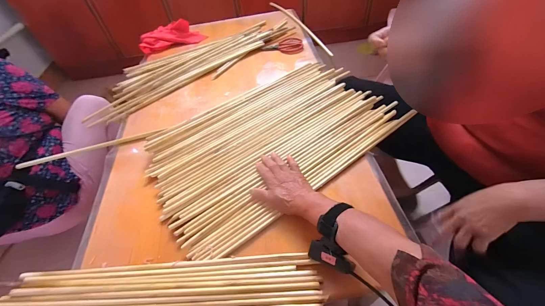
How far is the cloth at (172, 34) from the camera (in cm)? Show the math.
Edge pixels: (142, 51), (206, 36)
Physical span ≈ 24.9 cm
Span in the image = sqrt((206 - 142)^2 + (51 - 36)^2) = 66 px
Focal length ≈ 260 px
Distance = focal length * physical span / span in the image = 260 * 24.9 / 66 = 98.1 cm
